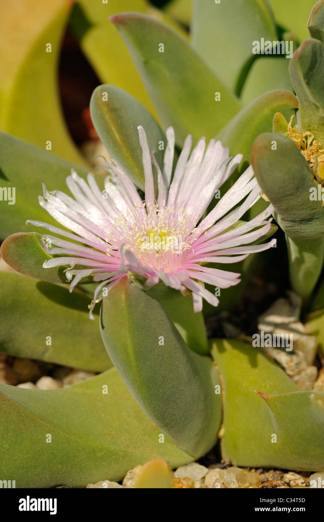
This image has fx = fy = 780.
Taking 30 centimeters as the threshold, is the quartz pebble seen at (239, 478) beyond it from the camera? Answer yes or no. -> No.
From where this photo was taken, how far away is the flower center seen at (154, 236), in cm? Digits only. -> 14.5
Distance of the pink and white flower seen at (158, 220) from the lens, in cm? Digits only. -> 14.6
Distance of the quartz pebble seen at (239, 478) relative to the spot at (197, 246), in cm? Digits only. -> 4.2
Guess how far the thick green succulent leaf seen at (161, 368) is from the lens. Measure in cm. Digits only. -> 12.7
